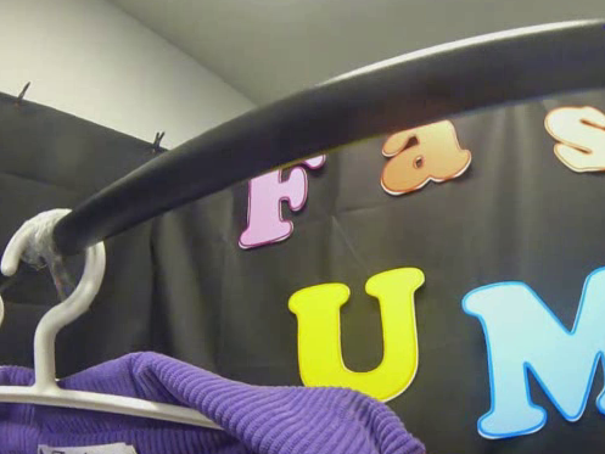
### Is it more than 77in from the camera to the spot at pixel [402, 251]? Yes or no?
no

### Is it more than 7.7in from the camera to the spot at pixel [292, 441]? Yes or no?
no

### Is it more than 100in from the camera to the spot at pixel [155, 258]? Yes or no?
no

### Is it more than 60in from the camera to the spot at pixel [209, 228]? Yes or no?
no

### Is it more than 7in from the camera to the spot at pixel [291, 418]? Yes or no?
no

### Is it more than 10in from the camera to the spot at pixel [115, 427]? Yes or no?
no

